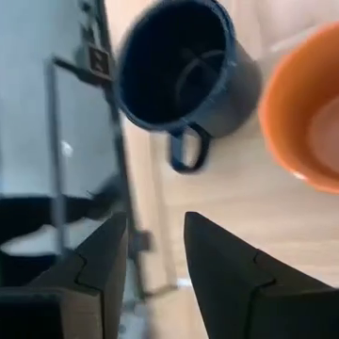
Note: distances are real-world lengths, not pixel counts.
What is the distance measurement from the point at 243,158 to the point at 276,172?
3.0 centimetres

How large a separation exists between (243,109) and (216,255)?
7.91 inches

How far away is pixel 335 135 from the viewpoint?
238 mm

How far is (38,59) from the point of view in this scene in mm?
1900

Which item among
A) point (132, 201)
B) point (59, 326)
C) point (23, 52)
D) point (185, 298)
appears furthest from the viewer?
point (23, 52)

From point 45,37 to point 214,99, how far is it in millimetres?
2038

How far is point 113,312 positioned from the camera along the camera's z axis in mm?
70

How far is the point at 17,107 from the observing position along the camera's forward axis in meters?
1.983

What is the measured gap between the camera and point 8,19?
2.128 meters

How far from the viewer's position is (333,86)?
219mm

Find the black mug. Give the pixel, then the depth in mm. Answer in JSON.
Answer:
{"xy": [185, 69], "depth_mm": 298}

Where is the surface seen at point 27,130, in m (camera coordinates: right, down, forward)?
(-0.927, -0.256, 1.894)

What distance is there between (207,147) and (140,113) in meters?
0.074

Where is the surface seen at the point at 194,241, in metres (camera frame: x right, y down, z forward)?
(0.008, 0.023, 0.099)

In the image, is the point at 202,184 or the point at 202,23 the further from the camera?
the point at 202,184

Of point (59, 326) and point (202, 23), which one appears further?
point (202, 23)

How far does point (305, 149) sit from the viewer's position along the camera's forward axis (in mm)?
235

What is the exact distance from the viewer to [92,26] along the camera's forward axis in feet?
1.450
